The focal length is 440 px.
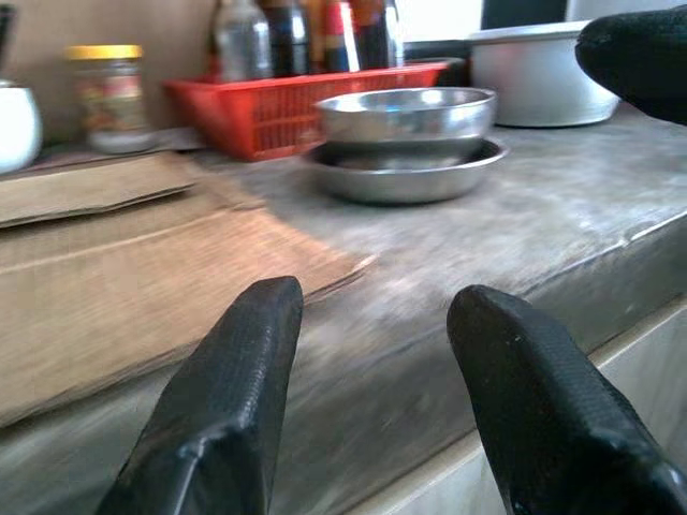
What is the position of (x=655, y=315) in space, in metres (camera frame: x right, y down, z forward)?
(0.218, 0.043, 0.306)

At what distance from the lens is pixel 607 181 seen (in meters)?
0.348

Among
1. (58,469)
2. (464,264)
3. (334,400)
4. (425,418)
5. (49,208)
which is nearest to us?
(58,469)

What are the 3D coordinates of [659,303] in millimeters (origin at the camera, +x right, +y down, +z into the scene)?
(217, 33, 301)

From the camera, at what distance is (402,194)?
0.307 m

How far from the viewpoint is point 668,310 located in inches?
12.45

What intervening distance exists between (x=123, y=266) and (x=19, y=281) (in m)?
0.049

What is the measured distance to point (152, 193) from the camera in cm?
32.8

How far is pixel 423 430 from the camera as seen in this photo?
198 millimetres

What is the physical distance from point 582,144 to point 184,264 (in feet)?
1.460

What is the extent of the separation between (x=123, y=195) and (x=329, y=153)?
160mm

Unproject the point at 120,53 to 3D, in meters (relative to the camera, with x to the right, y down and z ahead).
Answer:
(-0.252, -0.226, 0.483)

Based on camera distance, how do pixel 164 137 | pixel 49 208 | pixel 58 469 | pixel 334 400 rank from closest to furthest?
pixel 58 469 → pixel 334 400 → pixel 49 208 → pixel 164 137

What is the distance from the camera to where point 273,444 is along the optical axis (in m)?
0.070

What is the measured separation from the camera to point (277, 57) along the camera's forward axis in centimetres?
48.6

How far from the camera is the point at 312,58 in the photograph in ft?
1.711

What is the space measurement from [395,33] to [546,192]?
322mm

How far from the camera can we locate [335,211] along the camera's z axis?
31.4 centimetres

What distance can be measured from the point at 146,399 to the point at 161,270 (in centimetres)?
9.4

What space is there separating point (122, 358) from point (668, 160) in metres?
0.464

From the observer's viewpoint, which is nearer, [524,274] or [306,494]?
[306,494]

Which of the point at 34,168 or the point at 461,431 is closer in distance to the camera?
the point at 461,431

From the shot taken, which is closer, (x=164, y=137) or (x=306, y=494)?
(x=306, y=494)
